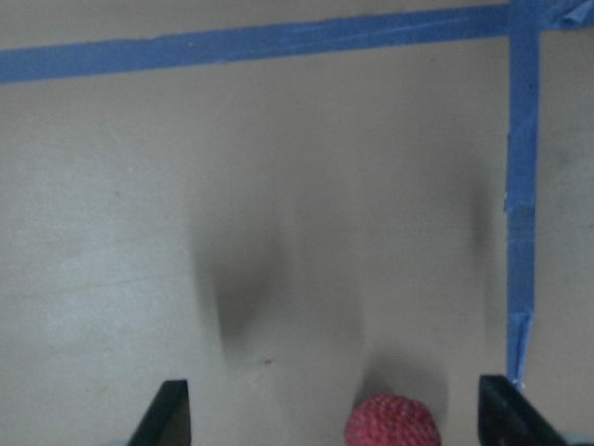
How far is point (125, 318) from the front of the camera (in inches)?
6.47

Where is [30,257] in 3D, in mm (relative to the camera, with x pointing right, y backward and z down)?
(-89, -158, 11)

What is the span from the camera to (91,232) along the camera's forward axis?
15.8cm

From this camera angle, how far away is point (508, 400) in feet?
0.420

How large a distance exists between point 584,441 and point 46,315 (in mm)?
207

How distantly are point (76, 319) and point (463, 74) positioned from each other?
6.07 inches

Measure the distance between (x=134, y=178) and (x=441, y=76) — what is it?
0.105 metres

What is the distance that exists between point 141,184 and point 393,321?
0.326ft

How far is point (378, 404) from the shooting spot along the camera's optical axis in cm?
16.3

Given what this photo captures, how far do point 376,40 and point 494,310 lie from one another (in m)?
0.103

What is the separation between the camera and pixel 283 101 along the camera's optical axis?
15.3 centimetres

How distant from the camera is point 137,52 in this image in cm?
14.7

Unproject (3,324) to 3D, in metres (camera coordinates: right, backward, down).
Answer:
(-0.101, -0.162, 0.035)

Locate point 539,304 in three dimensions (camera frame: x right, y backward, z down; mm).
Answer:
(88, -173, 30)

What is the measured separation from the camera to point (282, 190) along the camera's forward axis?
0.521 ft

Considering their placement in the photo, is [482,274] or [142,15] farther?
[482,274]

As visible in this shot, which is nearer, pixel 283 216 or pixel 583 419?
pixel 283 216

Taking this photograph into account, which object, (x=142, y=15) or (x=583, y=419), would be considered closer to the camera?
(x=142, y=15)

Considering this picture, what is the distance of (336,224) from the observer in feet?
0.532

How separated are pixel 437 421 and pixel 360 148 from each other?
10.8 centimetres

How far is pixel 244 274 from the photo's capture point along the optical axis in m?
0.164
